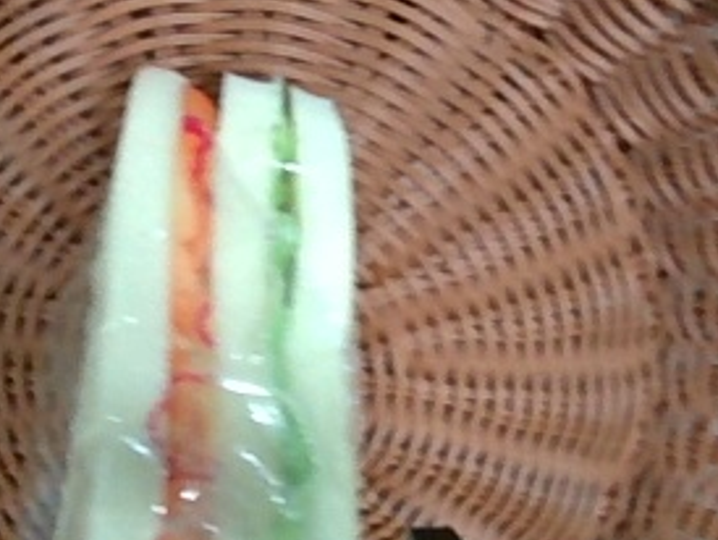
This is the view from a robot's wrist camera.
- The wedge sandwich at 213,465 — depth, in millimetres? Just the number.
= 177
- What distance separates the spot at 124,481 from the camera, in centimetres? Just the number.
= 17
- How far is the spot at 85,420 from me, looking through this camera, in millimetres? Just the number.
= 178
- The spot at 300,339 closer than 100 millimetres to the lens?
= no
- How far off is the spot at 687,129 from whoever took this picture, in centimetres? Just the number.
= 24
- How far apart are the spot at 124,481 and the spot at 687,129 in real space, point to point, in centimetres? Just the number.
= 15
